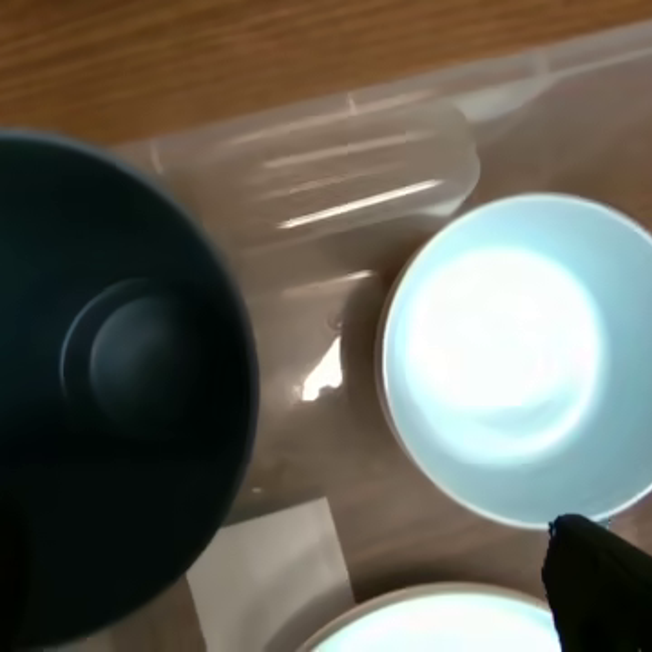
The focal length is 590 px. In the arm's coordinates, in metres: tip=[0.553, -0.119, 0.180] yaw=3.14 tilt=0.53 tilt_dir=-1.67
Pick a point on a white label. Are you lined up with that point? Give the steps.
White label: pixel (272, 571)
Where the gripper would land: (269, 426)
Offset right in the picture ≈ 0.002 m
Offset up in the picture ≈ -0.067 m
Picture right, in the arm's axes = (cos(yaw), sin(yaw)) = (cos(3.14), sin(3.14)) = (-1.000, 0.002)
Picture up, in the arm's axes = (-sin(yaw), cos(yaw)) = (-0.002, -1.000)
Move = offset right * picture right + offset up * picture up = 0.002 * (-1.000, 0.002) + (-0.067) * (-0.002, -1.000) = (-0.002, 0.067) m
Target = tip + move = (0.553, -0.119) + (-0.002, 0.067) = (0.551, -0.052) m
Length of the move = sqrt((-0.002)^2 + 0.067^2) = 0.067 m
Lined up (within 0.02 m)? 0.067 >= 0.02, so no
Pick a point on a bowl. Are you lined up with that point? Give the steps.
Bowl: pixel (544, 354)
Where the gripper would land: (269, 426)
Offset right in the picture ≈ 0.117 m
Offset up in the picture ≈ 0.034 m
Picture right, in the arm's axes = (cos(yaw), sin(yaw)) = (cos(3.14), sin(3.14)) = (-1.000, 0.002)
Picture up, in the arm's axes = (-sin(yaw), cos(yaw)) = (-0.002, -1.000)
Move = offset right * picture right + offset up * picture up = 0.117 * (-1.000, 0.002) + 0.034 * (-0.002, -1.000) = (-0.117, -0.034) m
Target = tip + move = (0.553, -0.119) + (-0.117, -0.034) = (0.436, -0.153) m
Length of the move = sqrt((-0.117)^2 + (-0.034)^2) = 0.122 m
Lined up (within 0.02 m)? 0.122 >= 0.02, so no
